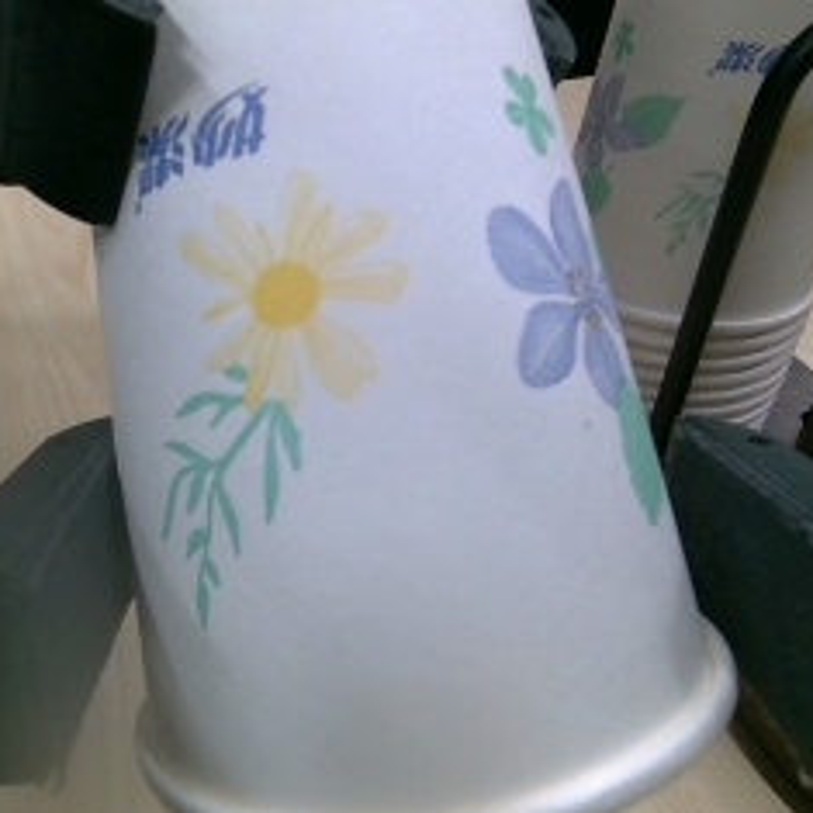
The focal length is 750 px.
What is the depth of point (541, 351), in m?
0.064
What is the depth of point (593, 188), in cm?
18.2
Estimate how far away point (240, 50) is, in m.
0.069
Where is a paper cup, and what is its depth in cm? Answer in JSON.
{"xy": [437, 662], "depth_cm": 6.1}
